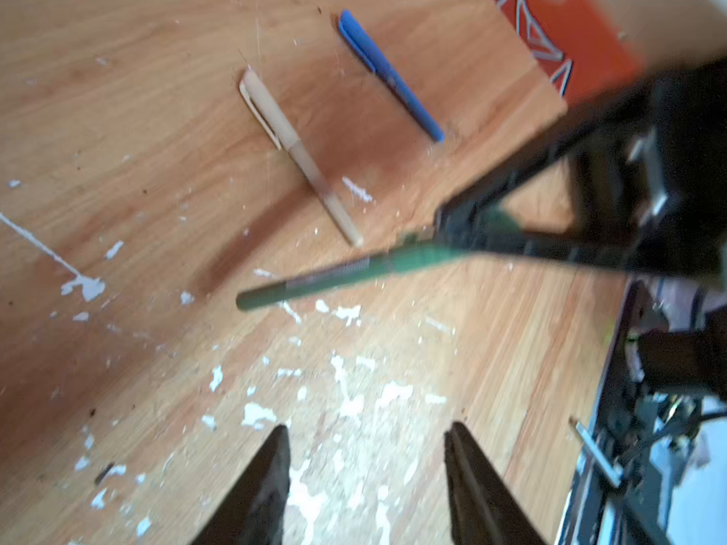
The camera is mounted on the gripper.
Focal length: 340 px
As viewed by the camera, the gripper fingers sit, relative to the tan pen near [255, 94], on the right.
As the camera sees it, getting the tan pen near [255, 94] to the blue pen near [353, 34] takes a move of 6.6 centimetres right, 7.6 centimetres up and 6.3 centimetres forward.
